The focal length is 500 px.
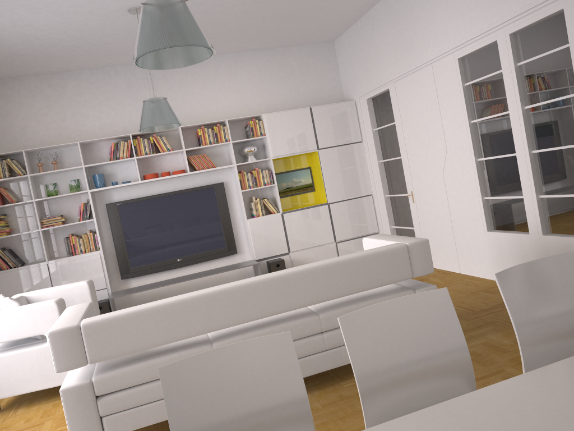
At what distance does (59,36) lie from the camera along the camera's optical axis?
5.51 metres

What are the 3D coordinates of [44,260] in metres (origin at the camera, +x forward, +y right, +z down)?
(6.68, -3.27, 0.74)

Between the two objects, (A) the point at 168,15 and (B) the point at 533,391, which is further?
(A) the point at 168,15

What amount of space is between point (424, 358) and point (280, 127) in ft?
18.7

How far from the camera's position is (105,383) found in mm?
3030

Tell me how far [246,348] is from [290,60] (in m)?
6.59

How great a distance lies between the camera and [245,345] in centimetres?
178

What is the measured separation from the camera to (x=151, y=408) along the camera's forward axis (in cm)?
310

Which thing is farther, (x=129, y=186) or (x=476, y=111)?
(x=129, y=186)

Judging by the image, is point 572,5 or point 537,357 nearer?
point 537,357

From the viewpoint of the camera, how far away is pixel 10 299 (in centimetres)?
424

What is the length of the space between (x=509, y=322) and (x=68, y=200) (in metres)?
5.60

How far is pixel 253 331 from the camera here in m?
3.31

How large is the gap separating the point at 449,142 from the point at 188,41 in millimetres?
3803

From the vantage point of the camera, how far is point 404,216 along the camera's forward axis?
302 inches

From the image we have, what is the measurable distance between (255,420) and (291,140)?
19.3 feet

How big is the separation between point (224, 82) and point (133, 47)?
59.2 inches

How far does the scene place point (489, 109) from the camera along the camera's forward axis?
494 centimetres

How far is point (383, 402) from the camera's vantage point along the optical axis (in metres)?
1.82

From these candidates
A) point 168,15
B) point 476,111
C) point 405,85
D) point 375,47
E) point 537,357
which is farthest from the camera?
point 375,47

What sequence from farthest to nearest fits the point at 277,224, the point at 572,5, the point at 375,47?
the point at 277,224 → the point at 375,47 → the point at 572,5

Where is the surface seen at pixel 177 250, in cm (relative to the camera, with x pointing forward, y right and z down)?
(709, -156, 64)

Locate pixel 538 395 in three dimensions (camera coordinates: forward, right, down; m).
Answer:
(1.42, 0.72, 0.55)
